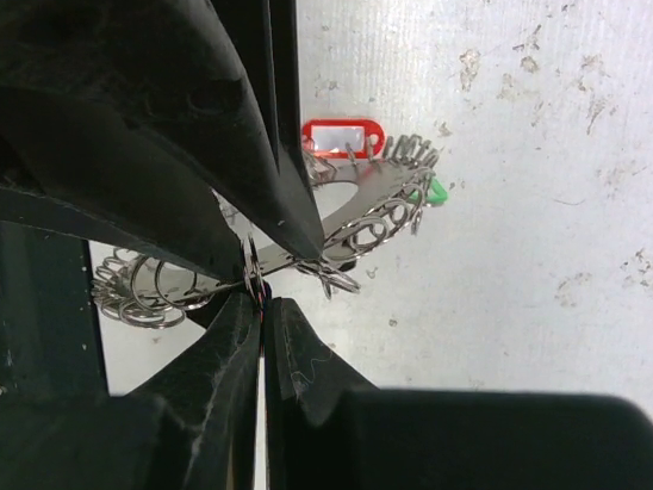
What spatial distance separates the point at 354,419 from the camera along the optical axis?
0.04 metres

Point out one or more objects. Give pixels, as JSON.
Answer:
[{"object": "green tag", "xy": [435, 192]}]

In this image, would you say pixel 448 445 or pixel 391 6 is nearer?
pixel 448 445

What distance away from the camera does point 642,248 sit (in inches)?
13.04

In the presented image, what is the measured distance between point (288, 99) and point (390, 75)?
0.17m

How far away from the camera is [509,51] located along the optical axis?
289 mm

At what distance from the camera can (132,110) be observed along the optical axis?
0.07 meters

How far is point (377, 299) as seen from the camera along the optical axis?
33.5cm

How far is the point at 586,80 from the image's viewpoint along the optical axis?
0.30 metres

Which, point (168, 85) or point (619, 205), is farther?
point (619, 205)

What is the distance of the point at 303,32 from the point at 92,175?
0.22 metres

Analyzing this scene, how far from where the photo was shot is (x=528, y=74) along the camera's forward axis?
0.964 ft

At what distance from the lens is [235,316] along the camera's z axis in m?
0.12

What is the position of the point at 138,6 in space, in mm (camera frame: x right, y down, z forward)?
(-18, -23, 47)

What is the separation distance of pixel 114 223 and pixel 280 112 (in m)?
0.05

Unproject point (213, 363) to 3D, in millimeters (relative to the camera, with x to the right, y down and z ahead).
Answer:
(-20, 21, 89)

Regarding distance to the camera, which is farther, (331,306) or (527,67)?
(331,306)

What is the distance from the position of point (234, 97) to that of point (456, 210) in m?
0.26
